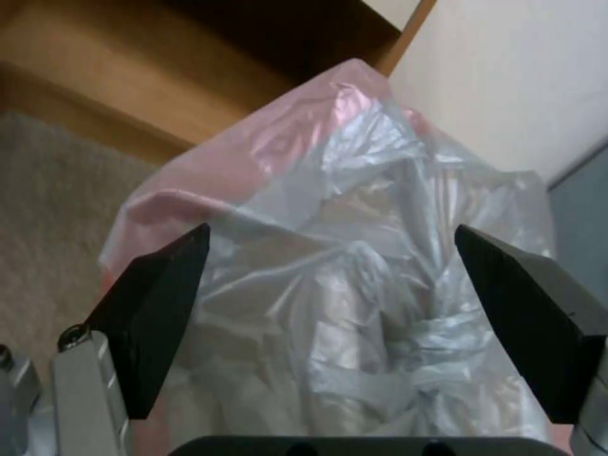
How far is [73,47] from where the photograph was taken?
1.233ft

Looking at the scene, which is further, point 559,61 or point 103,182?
point 559,61

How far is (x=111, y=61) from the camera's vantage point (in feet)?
1.292

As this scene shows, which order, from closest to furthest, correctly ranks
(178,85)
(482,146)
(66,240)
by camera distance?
1. (66,240)
2. (178,85)
3. (482,146)

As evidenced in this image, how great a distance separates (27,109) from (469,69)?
0.768m

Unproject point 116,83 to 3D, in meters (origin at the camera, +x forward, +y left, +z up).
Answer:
(0.384, 0.235, 0.136)

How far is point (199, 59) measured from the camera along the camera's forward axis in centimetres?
47.1

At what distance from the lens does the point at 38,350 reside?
0.996 ft

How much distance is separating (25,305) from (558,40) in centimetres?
92.4

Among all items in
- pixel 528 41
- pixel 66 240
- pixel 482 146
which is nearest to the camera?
pixel 66 240

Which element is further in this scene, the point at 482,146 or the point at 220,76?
the point at 482,146

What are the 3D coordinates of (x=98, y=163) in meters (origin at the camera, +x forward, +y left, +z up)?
(0.397, 0.266, 0.064)

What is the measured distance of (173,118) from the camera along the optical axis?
1.329 feet

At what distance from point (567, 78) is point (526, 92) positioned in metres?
0.077

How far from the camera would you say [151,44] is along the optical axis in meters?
0.437

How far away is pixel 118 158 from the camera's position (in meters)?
0.411

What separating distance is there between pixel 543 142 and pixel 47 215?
3.319 ft

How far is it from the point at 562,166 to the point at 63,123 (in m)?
1.091

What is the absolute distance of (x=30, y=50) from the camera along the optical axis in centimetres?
34.9

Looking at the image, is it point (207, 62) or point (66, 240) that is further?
point (207, 62)

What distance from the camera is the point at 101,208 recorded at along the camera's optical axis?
0.378 meters

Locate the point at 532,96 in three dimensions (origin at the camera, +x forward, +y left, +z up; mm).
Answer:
(700, -523, 227)

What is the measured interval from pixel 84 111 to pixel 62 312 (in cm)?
18.0
